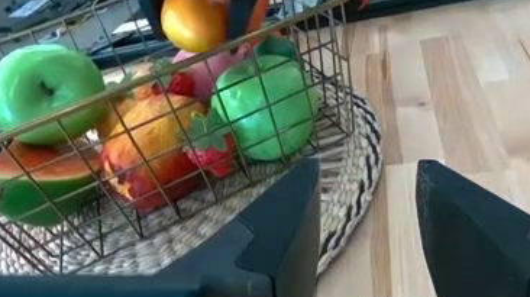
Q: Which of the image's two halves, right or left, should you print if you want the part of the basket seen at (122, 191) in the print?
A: Left.
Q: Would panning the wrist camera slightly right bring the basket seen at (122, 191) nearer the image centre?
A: No.
